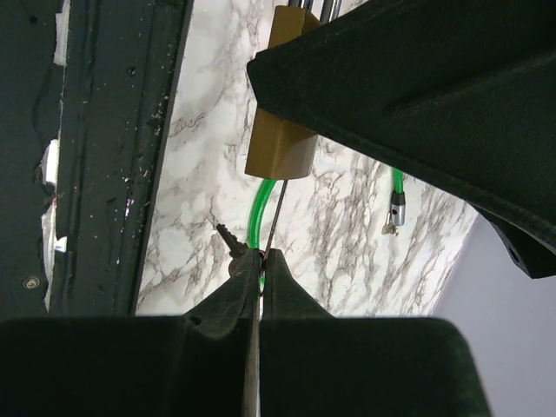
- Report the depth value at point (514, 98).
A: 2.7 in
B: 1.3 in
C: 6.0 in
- A
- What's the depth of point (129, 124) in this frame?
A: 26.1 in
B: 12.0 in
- B
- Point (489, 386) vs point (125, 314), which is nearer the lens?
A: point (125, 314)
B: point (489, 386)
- A
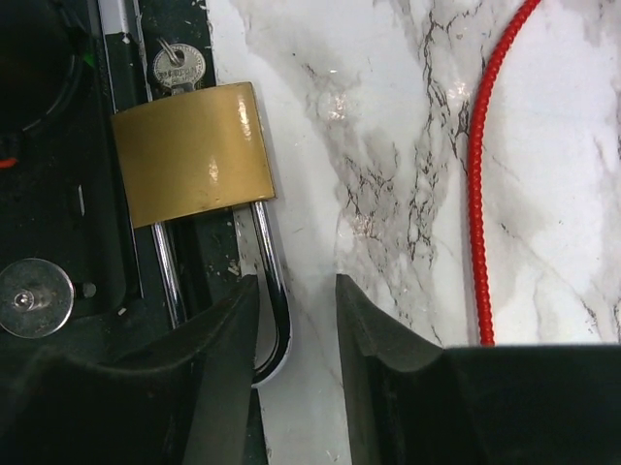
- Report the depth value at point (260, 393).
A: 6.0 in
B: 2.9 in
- A
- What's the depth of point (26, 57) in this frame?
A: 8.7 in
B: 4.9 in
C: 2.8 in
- B
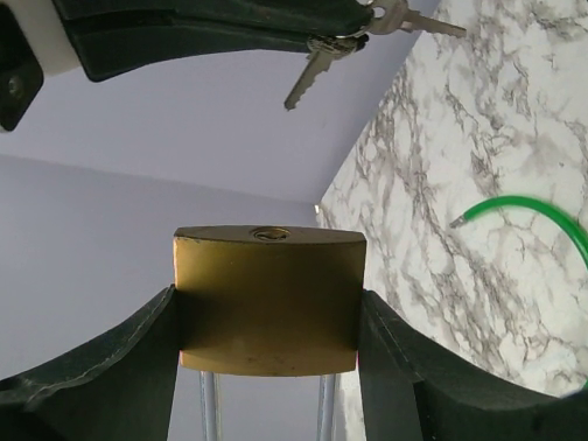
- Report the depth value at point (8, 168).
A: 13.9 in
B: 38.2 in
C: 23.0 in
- B
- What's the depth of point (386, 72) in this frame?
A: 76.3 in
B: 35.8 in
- B
